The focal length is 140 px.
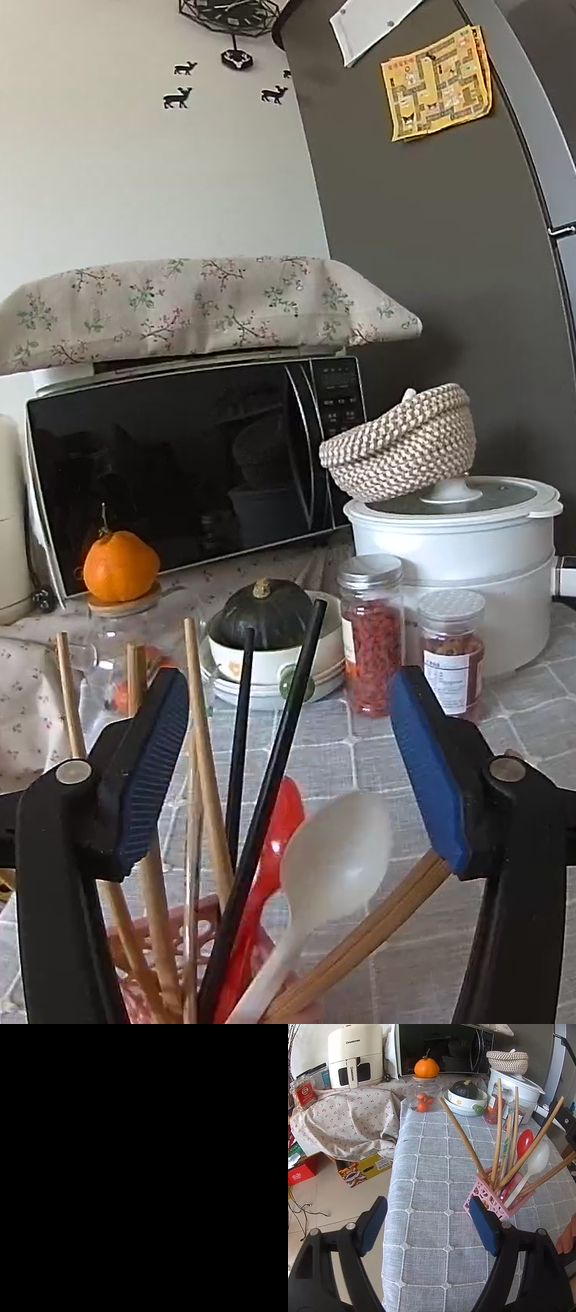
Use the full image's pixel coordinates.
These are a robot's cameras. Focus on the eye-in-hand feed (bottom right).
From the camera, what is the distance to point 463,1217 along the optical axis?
241 millimetres

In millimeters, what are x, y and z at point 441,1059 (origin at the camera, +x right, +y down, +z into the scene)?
(42, -432, 414)

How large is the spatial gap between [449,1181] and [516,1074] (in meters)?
0.482

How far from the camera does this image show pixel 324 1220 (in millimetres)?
480

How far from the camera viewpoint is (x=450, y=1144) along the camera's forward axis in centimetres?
35.8

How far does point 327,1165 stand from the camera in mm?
681

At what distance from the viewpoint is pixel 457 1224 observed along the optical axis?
0.762 ft

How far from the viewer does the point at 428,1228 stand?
22.5 cm

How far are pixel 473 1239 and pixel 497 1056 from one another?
546mm

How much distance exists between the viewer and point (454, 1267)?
18.0 centimetres

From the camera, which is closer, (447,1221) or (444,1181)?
(447,1221)

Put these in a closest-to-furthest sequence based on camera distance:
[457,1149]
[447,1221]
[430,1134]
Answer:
[447,1221]
[457,1149]
[430,1134]

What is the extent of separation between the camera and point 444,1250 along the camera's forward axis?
0.200m

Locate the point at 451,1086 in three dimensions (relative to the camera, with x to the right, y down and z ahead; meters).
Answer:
(0.073, -0.297, 0.433)

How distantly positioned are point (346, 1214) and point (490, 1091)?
2.672 feet

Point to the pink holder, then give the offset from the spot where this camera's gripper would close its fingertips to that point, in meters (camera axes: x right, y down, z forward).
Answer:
(491, 1199), offset (0.083, 0.011, 0.033)

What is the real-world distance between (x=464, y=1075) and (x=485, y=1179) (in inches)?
22.69

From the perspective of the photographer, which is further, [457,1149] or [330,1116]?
[330,1116]
